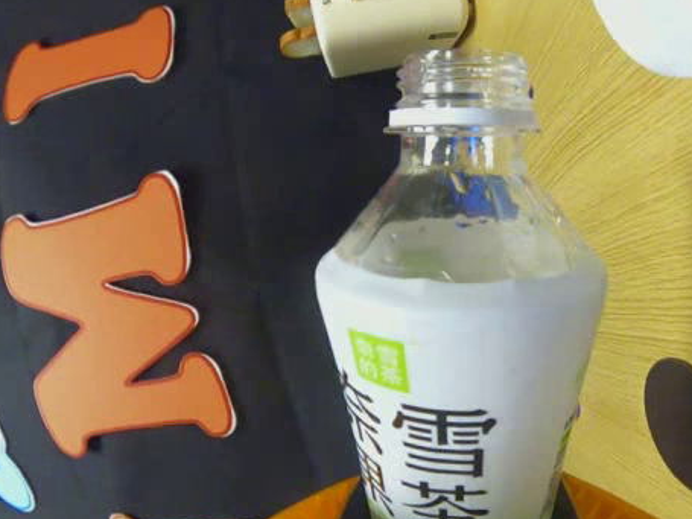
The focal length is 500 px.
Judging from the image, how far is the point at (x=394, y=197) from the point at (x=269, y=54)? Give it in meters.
~0.586 meters

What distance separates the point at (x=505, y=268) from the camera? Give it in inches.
It's roughly 3.0 inches from the lens.

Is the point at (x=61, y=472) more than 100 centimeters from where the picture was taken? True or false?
False

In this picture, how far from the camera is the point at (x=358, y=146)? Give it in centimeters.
Depth: 59.9 centimeters.

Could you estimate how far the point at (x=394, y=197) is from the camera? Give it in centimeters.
Depth: 9.1 centimeters.

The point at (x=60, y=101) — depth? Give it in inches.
Somewhere near 23.0 inches.

